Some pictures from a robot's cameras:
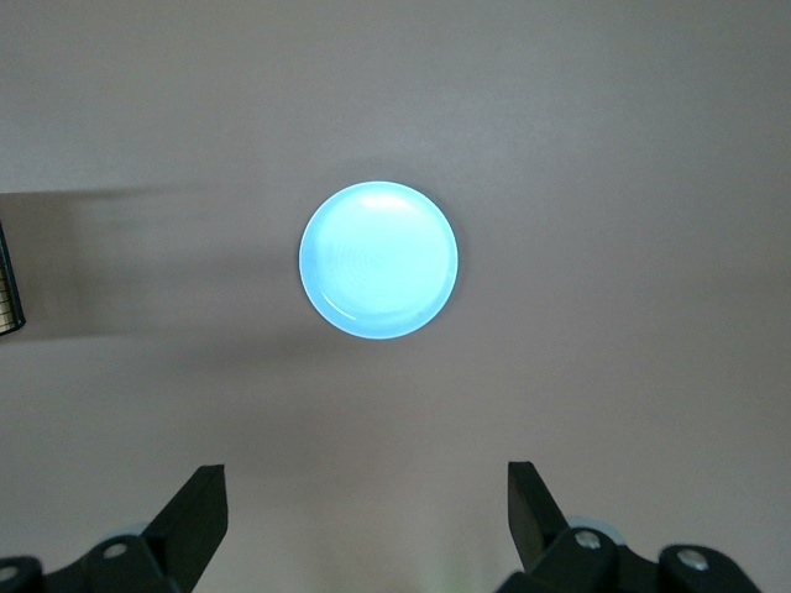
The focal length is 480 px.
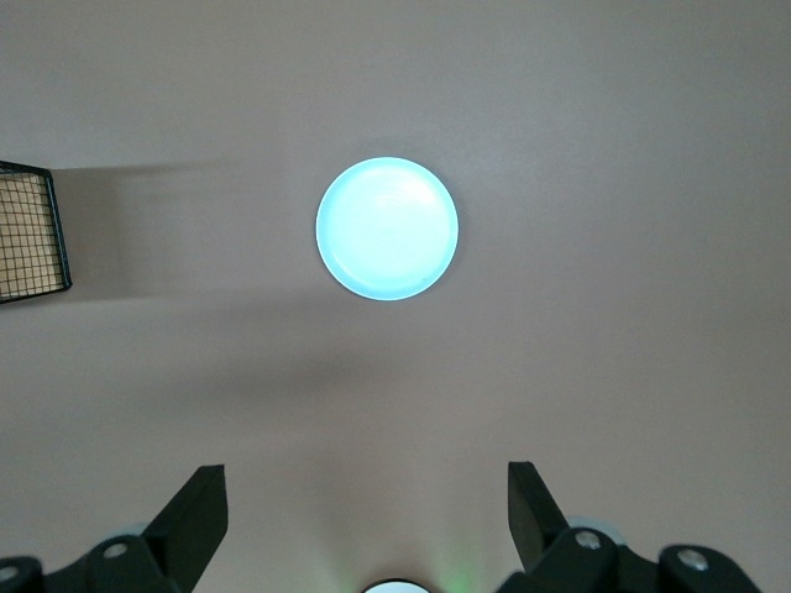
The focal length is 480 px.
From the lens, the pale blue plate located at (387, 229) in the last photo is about 631 millimeters away.
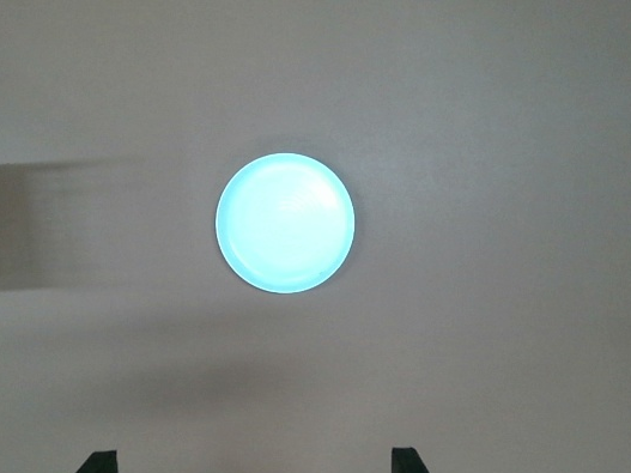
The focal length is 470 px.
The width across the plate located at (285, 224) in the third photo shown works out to 185 millimeters.
